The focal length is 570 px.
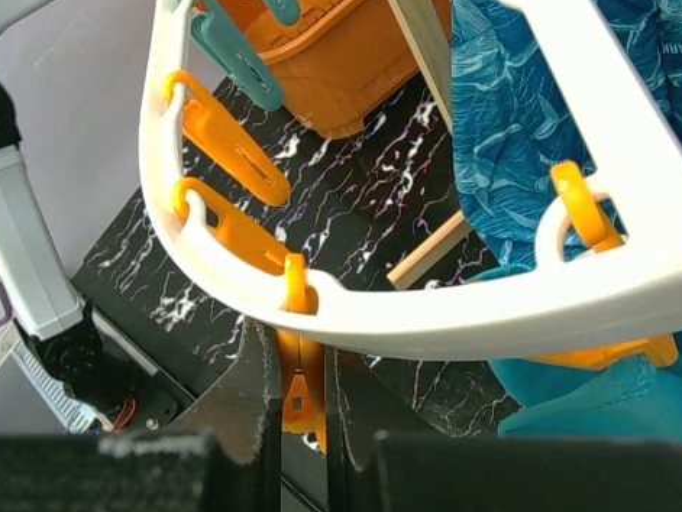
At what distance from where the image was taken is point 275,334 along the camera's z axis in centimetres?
12.7

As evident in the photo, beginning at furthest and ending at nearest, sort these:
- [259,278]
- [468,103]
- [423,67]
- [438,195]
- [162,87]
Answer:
[438,195]
[423,67]
[468,103]
[162,87]
[259,278]

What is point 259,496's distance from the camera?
2.63 inches

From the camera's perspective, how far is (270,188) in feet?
0.77

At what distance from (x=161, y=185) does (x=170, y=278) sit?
594mm

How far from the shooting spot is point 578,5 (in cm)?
9.3

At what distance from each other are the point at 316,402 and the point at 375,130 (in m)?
0.61

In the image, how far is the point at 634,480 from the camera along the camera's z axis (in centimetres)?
3.3

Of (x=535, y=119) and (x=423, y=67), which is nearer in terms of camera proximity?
(x=535, y=119)

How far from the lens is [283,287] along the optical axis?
0.12 metres

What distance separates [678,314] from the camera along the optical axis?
8.6 cm

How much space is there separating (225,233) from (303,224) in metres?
0.52

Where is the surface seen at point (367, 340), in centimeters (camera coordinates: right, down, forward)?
(0.5, 1.6, 10.5)

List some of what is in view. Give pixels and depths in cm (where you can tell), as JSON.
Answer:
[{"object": "orange clip", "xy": [297, 294], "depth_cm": 11.1}, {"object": "hanger", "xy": [497, 308]}, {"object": "blue cloth", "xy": [647, 22], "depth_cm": 32.5}]

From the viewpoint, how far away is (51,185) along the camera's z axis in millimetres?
819

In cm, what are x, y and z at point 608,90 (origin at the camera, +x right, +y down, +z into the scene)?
(4.1, -2.6, 8.9)

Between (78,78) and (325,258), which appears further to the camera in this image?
(78,78)

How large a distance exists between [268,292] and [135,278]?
2.306ft
